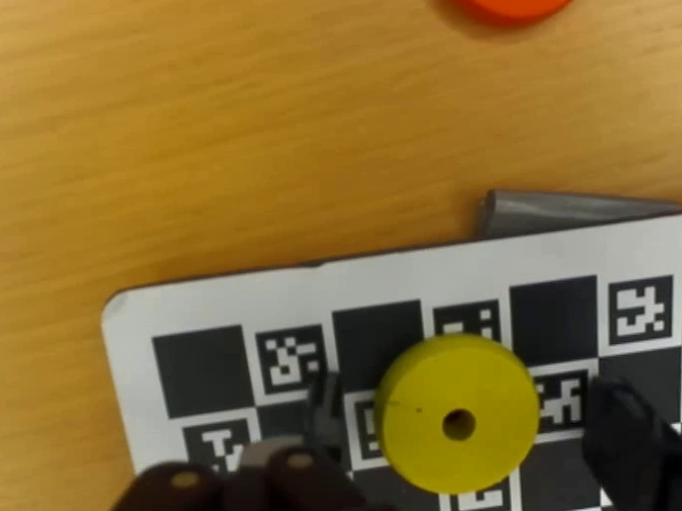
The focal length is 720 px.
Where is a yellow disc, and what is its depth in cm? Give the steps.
Pixel: (430, 378)
Opposite edges: (374, 415), (540, 415)
Size in pixels = 540 - 374 = 166 px
Real size ~ 3.7 cm
Depth = focal length * real size / size in pixels = 720 * 3.7 / 166 = 16.0 cm
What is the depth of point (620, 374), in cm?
17.0
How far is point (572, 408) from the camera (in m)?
0.172
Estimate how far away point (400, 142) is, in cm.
17.3
